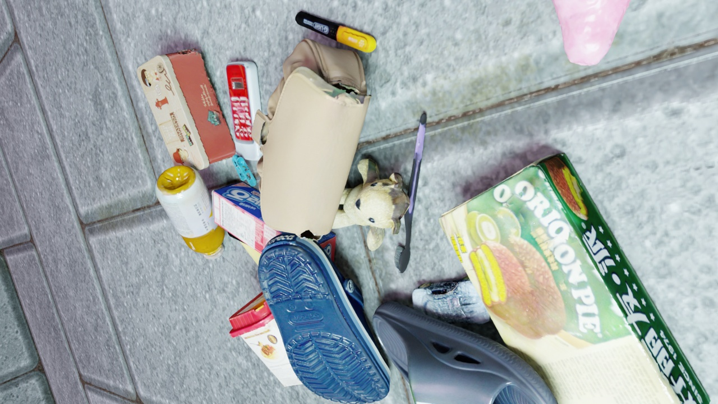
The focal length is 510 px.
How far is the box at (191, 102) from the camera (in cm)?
77.0
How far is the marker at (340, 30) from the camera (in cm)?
57.4
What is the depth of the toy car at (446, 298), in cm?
55.1
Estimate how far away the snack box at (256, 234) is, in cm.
71.6
